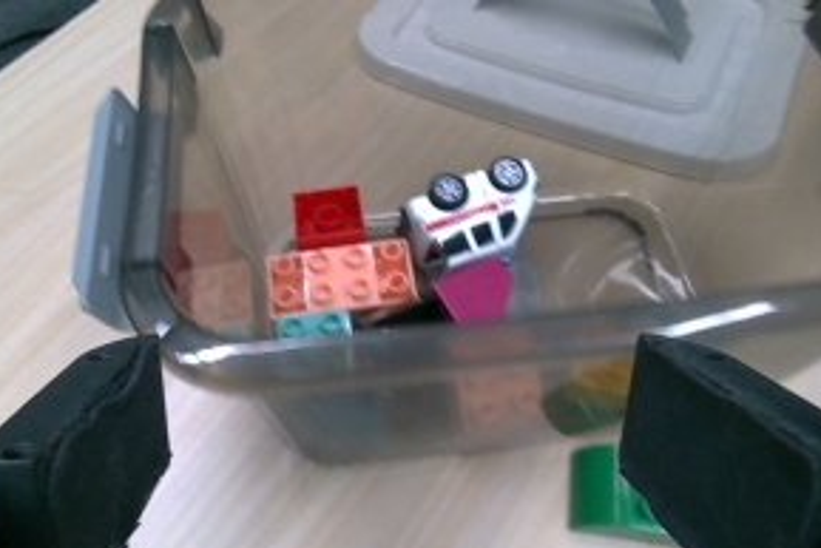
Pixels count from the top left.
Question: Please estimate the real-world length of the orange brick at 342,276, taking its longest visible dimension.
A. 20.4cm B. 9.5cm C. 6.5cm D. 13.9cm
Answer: C.

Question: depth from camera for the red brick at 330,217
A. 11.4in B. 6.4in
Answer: A.

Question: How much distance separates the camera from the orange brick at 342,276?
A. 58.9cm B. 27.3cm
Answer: B.

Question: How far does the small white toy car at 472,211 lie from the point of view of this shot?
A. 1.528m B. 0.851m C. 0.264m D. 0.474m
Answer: C.

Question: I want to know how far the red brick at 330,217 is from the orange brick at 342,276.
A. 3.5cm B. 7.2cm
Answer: A.

